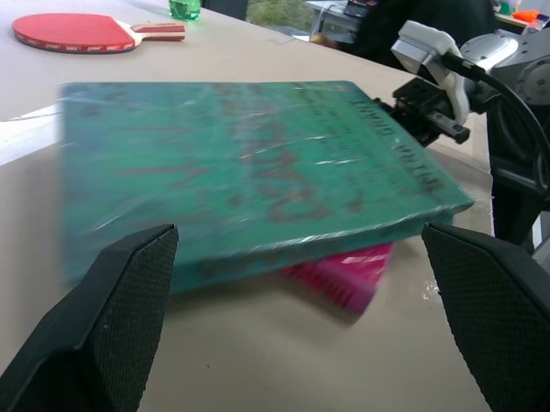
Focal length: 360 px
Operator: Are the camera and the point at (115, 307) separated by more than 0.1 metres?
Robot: no
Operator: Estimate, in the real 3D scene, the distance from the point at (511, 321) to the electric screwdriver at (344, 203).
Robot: I can't see the electric screwdriver here.
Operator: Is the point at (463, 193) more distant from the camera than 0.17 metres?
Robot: yes
